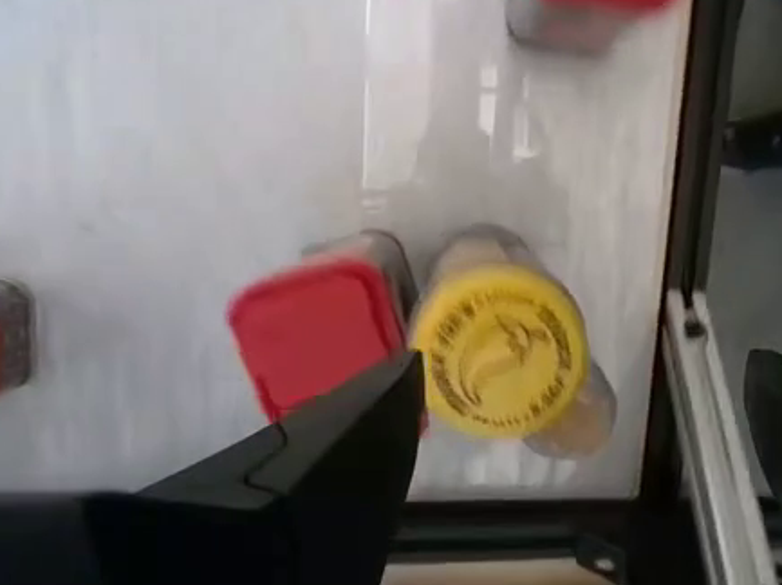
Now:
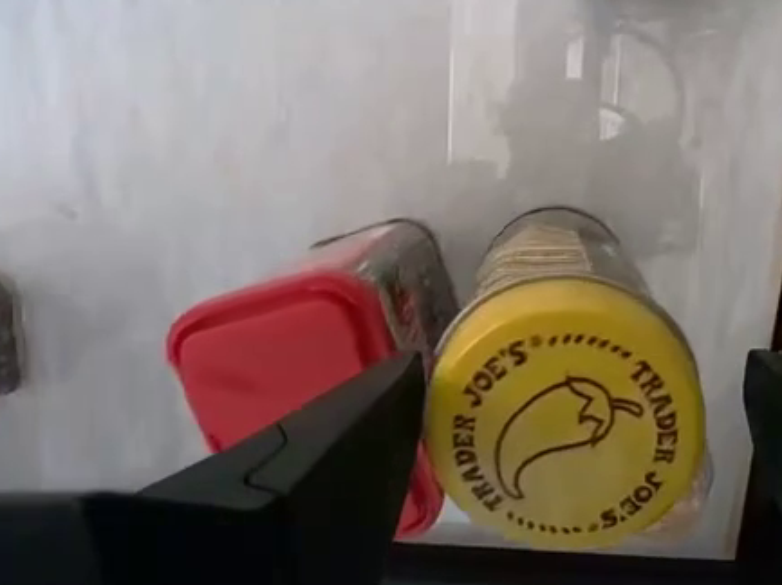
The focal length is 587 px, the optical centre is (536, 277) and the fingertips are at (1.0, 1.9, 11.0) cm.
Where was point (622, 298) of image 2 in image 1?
[529, 272]
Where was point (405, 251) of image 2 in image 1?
[386, 251]
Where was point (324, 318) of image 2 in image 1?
[351, 291]
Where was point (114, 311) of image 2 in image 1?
[121, 312]
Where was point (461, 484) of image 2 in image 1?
[441, 400]
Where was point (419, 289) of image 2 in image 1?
[396, 279]
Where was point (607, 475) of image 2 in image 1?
[531, 381]
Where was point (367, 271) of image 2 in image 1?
[373, 260]
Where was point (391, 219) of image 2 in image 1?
[362, 231]
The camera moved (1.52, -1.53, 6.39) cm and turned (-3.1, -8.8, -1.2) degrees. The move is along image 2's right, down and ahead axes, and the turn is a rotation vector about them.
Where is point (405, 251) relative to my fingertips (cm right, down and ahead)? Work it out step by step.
In image 1: (386, 251)
Lens distortion: small
With the camera's turn undone = (386, 251) rotated by (3.1, 8.8, 1.2) degrees = (480, 218)
Disparity in x = 480 − 405 = 75 px
Pixels from centre = 480 − 536 = -56 px
Depth = (focal length × move right − pixels from centre × move ahead) ÷ disparity = (587 × 1.52 − (-56) × 6.39) ÷ 75 = (892.24 − (-357.84)) ÷ 75 = 1250.08 ÷ 75 = 16.7 cm
Right of the camera = (x − centre x) × depth ÷ focal length = (405 − 536) × 16.7 ÷ 587 = -3.7 cm
Down from the camera = (y − centre y) × depth ÷ focal length = (251 − 277) × 16.7 ÷ 587 = -0.7 cm
From the fingertips = (right, down, depth) − fingertips = (-3.7, -0.7, 16.7) − (1.0, 1.9, 11.0) = (-4.7, -2.6, 5.7) cm
Between the fingers? no
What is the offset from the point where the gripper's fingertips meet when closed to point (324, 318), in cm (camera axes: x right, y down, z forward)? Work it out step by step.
In image 1: (351, 291)
Lens distortion: small
With the camera's turn undone = (351, 291) rotated by (3.1, 8.8, 1.2) degrees = (446, 256)
Disparity in x = 446 − 324 = 122 px
Pixels from centre = 446 − 536 = -90 px
Depth = (focal length × move right − pixels from centre × move ahead) ÷ disparity = (587 × 1.52 − (-90) × 6.39) ÷ 122 = (892.24 − (-575.1)) ÷ 122 = 1467.34 ÷ 122 = 12.0 cm
Right of the camera = (x − centre x) × depth ÷ focal length = (324 − 536) × 12.0 ÷ 587 = -4.3 cm
Down from the camera = (y − centre y) × depth ÷ focal length = (318 − 277) × 12.0 ÷ 587 = 0.8 cm
From the fingertips = (right, down, depth) − fingertips = (-4.3, 0.8, 12.0) − (1.0, 1.9, 11.0) = (-5.3, -1.1, 1.0) cm
Between the fingers? no
